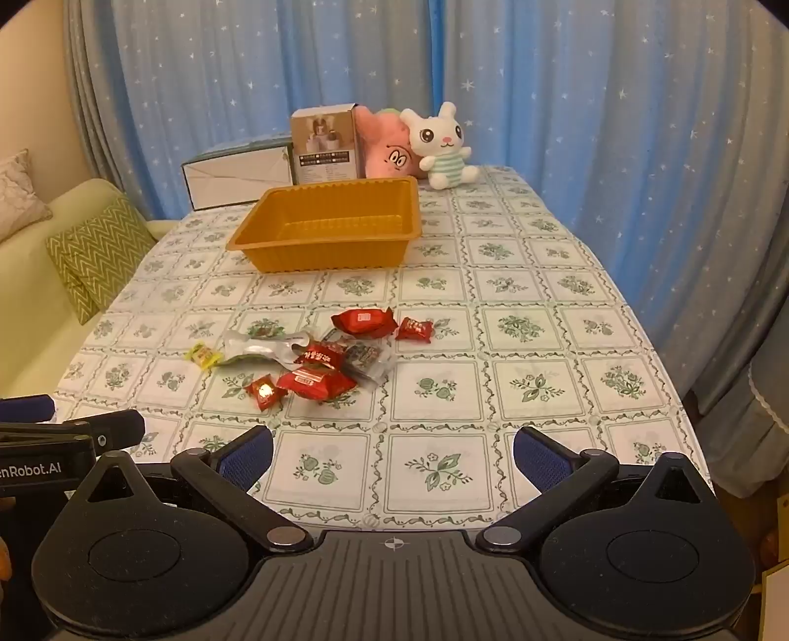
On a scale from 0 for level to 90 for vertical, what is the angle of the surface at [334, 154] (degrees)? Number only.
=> 89
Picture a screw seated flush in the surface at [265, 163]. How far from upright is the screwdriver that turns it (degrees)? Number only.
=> 87
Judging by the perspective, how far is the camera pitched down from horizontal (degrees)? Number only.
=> 41
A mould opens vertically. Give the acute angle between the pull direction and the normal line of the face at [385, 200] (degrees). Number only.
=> 81
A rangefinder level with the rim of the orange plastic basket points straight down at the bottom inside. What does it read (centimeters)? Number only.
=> 6
